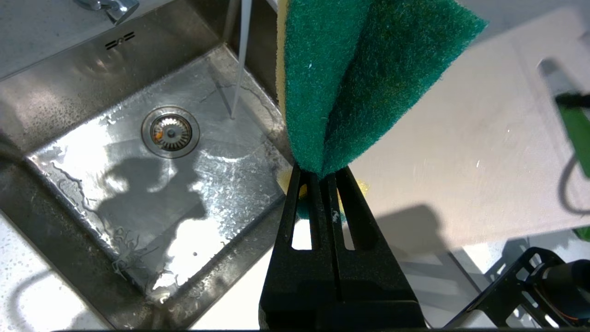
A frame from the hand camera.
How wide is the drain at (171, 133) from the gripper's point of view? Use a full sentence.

To fit around the drain at (171, 133), the fingers should spread 11.4 centimetres.

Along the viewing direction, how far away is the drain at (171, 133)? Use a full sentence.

The camera is separated from the drain at (171, 133) by 63.0 centimetres.

